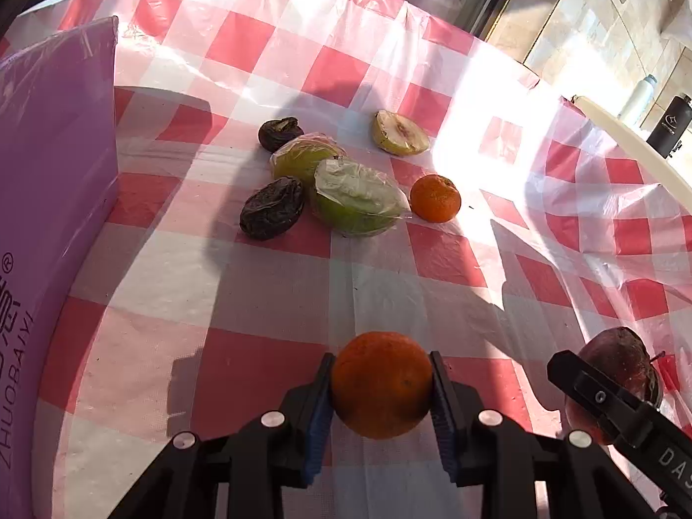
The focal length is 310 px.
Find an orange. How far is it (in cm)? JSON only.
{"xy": [380, 380], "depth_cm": 9.2}
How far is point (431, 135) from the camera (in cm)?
32.4
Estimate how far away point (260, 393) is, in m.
0.111
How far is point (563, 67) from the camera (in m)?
0.410
